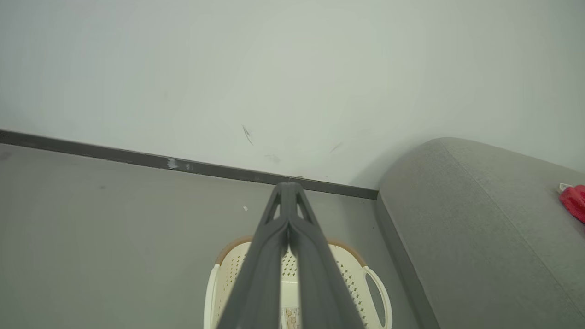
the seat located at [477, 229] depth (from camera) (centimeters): 39.5
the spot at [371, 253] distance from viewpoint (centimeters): 62.6
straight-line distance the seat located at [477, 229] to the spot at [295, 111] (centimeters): 43.0
